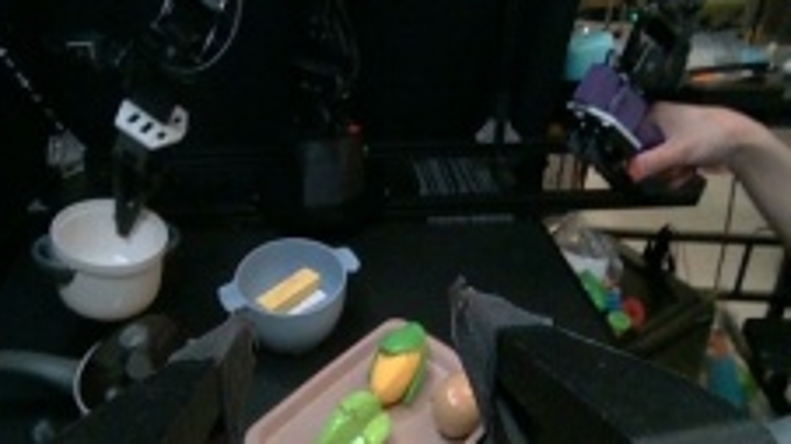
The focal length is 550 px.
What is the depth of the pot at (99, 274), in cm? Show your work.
Actual span ~ 12.3 cm
Opposite edges: (44, 236), (159, 280)
Span in pixels = sqrt((159 - 44)**2 + (280 - 236)**2) = 123 px
Depth = focal length * actual span / span in pixels = 550 * 12.3 / 123 = 55.0 cm
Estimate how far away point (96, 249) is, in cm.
61.4
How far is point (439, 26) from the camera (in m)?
0.851
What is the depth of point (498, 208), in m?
0.786
